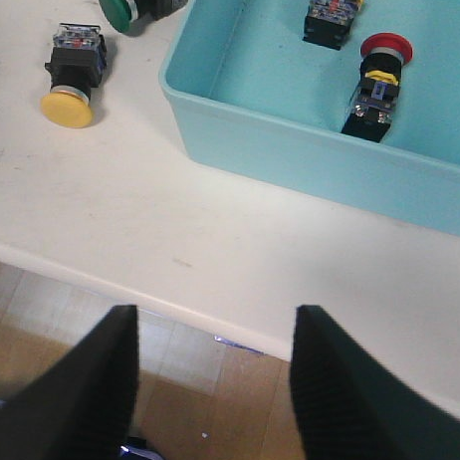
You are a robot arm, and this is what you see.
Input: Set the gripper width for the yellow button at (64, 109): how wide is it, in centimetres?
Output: 3.7 centimetres
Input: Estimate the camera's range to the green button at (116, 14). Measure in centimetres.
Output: 39.6 centimetres
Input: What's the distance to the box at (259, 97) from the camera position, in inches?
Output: 15.5 inches
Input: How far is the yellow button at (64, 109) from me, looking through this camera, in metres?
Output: 0.369 metres
